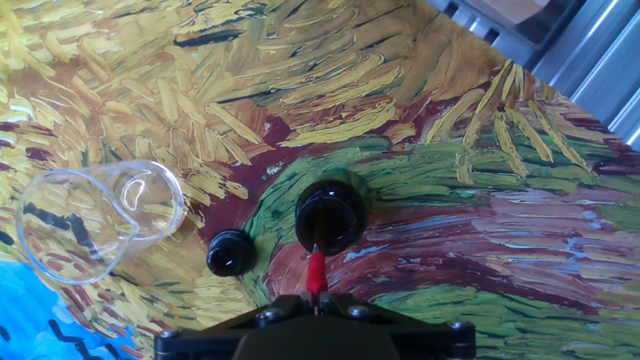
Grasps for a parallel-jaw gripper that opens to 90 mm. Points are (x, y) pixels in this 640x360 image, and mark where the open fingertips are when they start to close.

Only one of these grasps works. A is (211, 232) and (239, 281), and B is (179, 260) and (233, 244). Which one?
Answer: A

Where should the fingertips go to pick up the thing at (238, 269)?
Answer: [[222, 227], [243, 278]]

